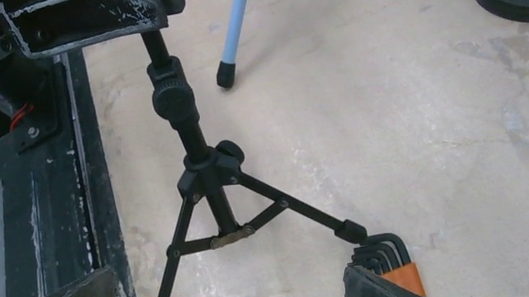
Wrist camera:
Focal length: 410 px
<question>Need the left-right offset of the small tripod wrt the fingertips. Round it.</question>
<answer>Left by 0.01 m</answer>
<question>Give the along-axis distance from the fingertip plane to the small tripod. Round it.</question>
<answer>0.11 m</answer>
